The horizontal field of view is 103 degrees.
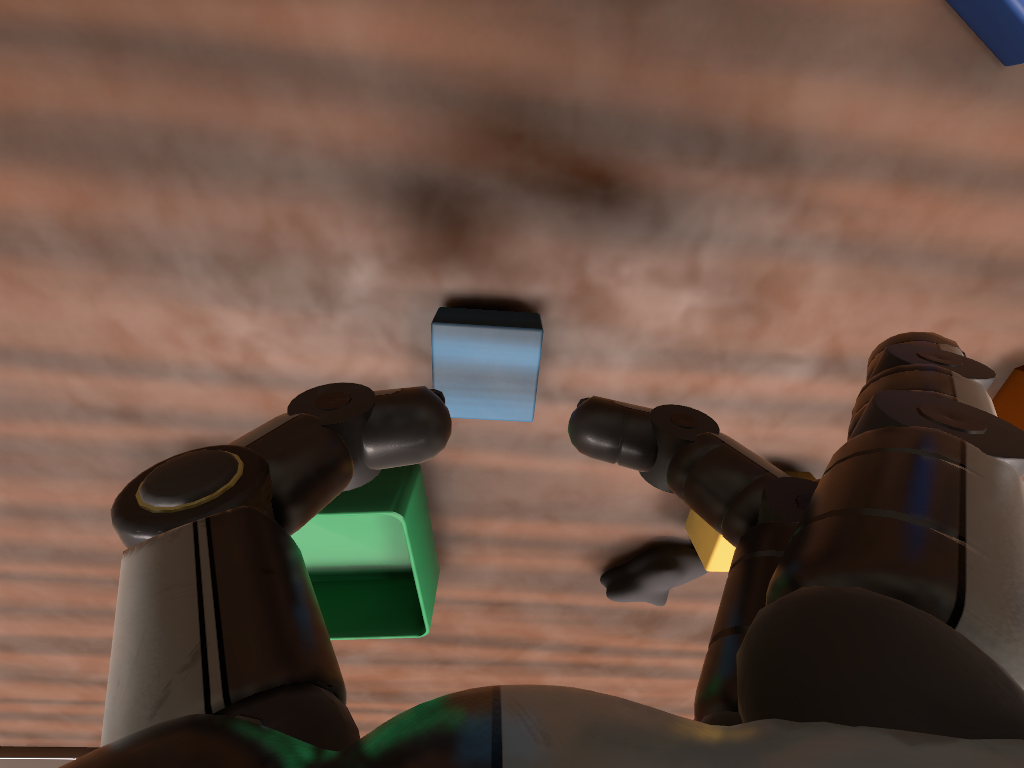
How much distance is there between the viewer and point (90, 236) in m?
0.216

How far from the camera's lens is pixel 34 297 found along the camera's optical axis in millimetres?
232

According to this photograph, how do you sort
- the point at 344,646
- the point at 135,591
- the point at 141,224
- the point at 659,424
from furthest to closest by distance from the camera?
the point at 344,646, the point at 141,224, the point at 659,424, the point at 135,591

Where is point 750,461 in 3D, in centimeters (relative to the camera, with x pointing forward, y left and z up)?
(11.1, -6.5, -2.1)

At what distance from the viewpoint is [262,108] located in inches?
7.47

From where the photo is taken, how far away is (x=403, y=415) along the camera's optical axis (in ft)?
0.413

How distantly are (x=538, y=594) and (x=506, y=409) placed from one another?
219 mm

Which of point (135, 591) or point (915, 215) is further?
point (915, 215)

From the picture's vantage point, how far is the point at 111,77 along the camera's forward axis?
184mm

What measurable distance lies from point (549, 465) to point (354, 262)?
0.605 ft

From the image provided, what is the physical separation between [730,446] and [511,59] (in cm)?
18.7

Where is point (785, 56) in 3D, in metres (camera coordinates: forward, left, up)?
(0.182, -0.123, 0.147)

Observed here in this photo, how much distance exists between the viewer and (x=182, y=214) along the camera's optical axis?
0.694 feet

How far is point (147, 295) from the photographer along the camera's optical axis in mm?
232

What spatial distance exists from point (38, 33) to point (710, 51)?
0.295m

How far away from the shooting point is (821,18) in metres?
0.176

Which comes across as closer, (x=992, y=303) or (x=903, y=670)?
(x=903, y=670)

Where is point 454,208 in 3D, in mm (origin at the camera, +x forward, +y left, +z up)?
(211, 30, 92)

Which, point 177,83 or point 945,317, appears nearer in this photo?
point 177,83

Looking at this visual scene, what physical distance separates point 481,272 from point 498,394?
70 millimetres

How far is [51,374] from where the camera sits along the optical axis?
25.6 centimetres

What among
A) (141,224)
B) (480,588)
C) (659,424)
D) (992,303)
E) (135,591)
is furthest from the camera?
(480,588)

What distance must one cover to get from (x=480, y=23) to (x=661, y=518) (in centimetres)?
32.8
